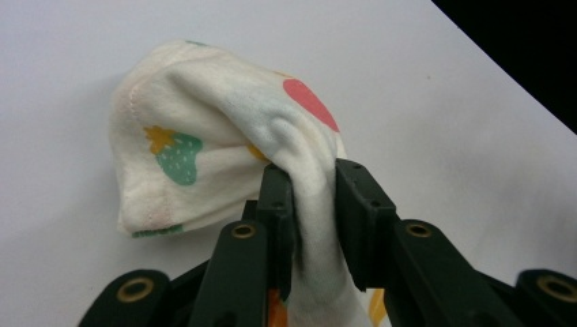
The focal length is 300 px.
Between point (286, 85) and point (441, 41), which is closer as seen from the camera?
point (286, 85)

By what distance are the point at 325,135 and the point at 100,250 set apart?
0.419ft

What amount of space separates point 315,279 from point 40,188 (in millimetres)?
148

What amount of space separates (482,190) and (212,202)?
0.840ft

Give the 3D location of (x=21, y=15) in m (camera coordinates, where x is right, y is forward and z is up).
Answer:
(-0.169, 0.186, 0.094)

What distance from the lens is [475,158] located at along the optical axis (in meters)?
0.286

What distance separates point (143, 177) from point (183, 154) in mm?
20

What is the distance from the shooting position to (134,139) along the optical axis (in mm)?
111

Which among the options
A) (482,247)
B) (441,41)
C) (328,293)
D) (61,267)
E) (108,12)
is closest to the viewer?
(328,293)

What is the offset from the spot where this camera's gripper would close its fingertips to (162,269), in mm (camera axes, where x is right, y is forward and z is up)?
(-75, 39, -47)

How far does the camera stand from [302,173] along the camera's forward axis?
9.1cm

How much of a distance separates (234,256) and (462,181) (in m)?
0.264

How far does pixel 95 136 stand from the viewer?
6.68 inches

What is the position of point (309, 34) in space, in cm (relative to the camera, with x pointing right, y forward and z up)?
(2.0, 28.1, 12.3)

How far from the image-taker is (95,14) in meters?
0.207

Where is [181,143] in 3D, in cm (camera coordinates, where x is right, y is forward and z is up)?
(-4.0, 11.0, 0.7)

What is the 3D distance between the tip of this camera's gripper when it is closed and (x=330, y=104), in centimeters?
14.9

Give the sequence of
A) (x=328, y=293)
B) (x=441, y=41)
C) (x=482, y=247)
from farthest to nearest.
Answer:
(x=441, y=41)
(x=482, y=247)
(x=328, y=293)

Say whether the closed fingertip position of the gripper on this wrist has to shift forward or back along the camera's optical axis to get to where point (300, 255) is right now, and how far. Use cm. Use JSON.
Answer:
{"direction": "back", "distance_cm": 2.3}

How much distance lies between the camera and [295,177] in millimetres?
91

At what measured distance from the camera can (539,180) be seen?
0.308 m

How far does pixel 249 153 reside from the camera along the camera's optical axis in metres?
0.108

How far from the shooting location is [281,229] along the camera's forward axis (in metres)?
0.074

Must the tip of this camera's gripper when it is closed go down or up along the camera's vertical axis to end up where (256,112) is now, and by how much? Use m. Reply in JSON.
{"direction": "up", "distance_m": 0.024}

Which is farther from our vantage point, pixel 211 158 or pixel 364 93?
pixel 364 93

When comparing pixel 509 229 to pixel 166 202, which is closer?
pixel 166 202

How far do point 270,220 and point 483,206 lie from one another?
259 mm
